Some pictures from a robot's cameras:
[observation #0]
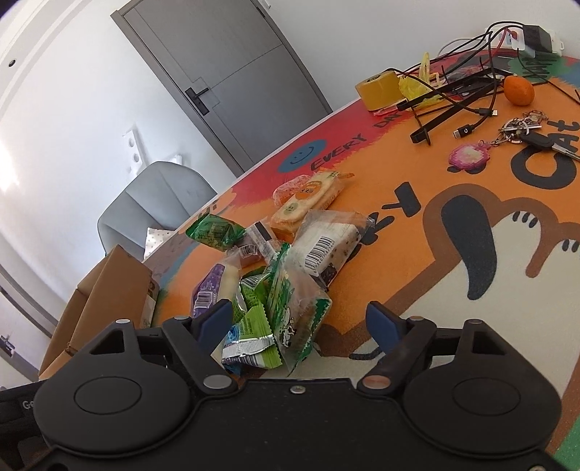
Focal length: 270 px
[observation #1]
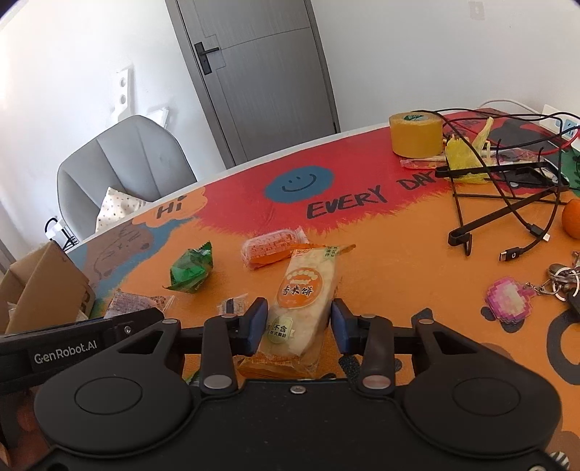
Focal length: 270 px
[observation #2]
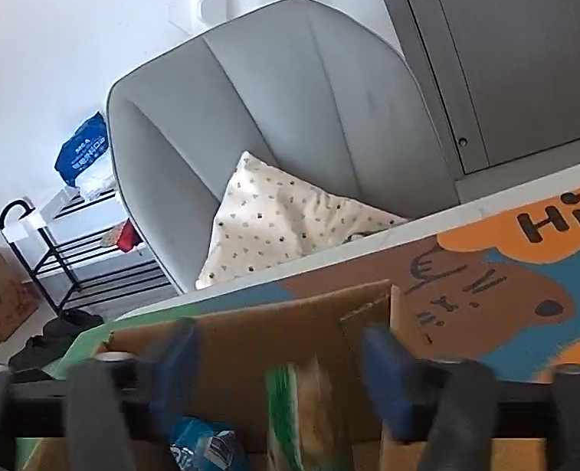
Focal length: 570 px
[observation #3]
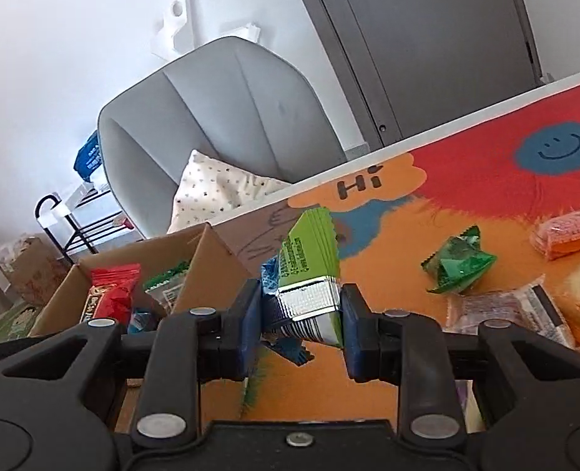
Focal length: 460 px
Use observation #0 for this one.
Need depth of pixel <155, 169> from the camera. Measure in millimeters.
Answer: ~933 mm.
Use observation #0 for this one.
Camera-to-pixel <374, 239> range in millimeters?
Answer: ~215 mm.
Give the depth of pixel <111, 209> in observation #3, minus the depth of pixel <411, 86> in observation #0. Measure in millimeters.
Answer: 1891 mm.
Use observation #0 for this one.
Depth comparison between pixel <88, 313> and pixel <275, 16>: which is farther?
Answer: Pixel <275, 16>.
